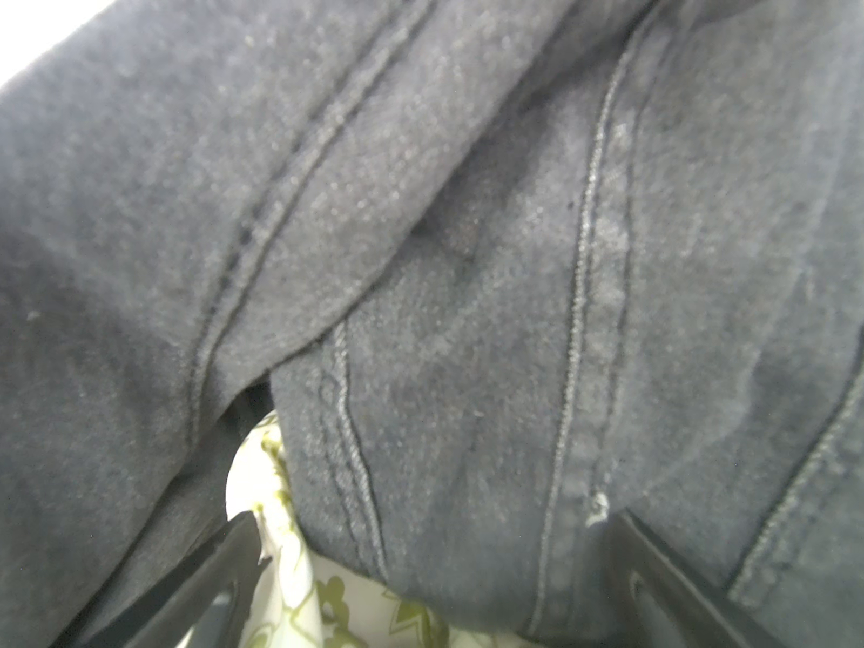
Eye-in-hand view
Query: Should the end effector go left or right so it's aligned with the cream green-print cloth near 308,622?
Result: Left.
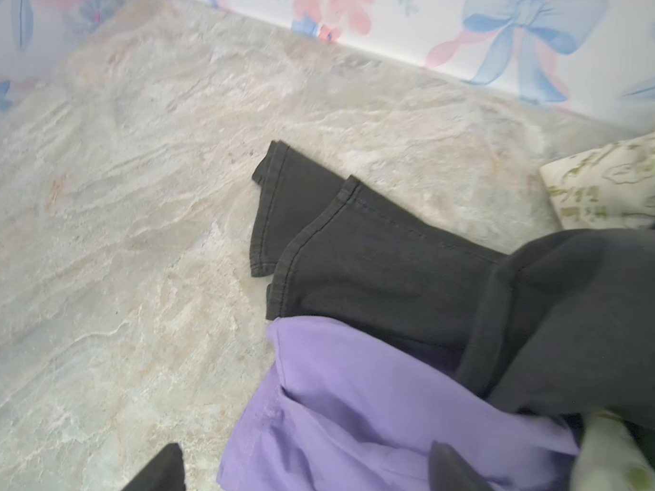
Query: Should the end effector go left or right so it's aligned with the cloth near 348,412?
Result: Right.
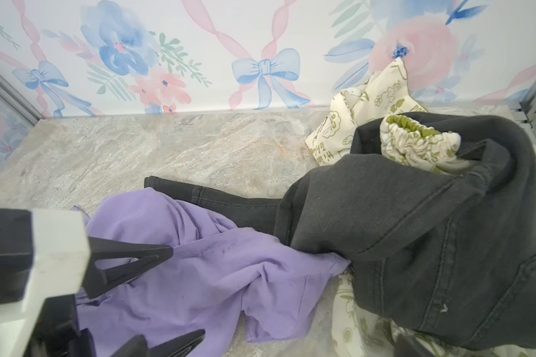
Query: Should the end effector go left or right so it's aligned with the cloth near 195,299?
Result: Left.
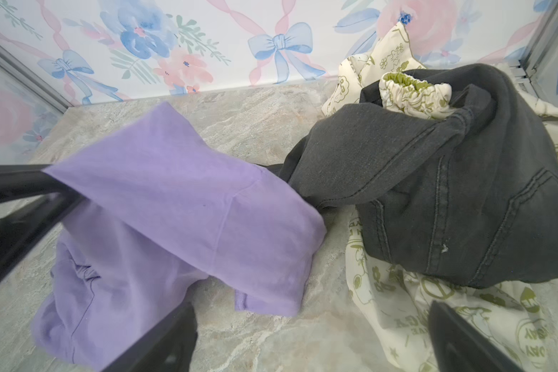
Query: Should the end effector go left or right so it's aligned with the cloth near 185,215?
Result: Left.
